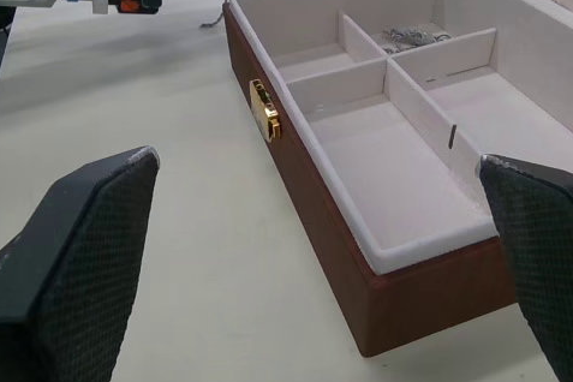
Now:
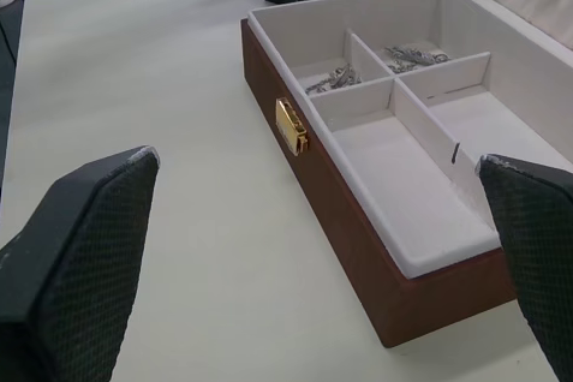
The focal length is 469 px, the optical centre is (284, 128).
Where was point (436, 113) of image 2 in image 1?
[434, 96]
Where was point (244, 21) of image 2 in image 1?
[226, 4]
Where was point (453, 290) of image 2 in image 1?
[437, 289]
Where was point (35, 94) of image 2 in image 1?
[16, 91]
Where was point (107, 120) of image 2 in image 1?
[85, 115]
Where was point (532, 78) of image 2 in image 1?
[543, 53]
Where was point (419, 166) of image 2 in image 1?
[414, 153]
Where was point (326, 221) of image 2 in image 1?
[303, 214]
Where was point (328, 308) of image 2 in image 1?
[301, 311]
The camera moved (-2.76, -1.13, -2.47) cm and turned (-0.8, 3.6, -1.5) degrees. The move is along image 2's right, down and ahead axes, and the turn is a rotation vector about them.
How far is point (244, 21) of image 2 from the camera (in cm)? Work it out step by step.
Match in image 1: (226, 4)
Lens distortion: small
Without the rotation = (226, 4) rotated by (0.8, -3.6, 1.5) degrees = (199, -6)
Disparity in x = 199 - 244 = -45 px
Pixels from centre = 199 - 284 = -85 px
Depth = (focal length * move right - pixels from centre * move ahead) / disparity = (469 * (-2.76) - (-85) * (-2.47)) / (-45) = (-1294.44 - 209.95) / (-45) = -1504.39 / (-45) = 33.4 cm
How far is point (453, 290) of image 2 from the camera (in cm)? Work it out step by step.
Match in image 1: (437, 289)
Lens distortion: small
Without the rotation = (437, 289) rotated by (0.8, -3.6, 1.5) degrees = (400, 282)
Disparity in x = 400 - 453 = -53 px
Pixels from centre = 400 - 284 = 116 px
Depth = (focal length * move right - pixels from centre * move ahead) / disparity = (469 * (-2.76) - 116 * (-2.47)) / (-53) = (-1294.44 - (-286.52)) / (-53) = -1007.92 / (-53) = 19.0 cm
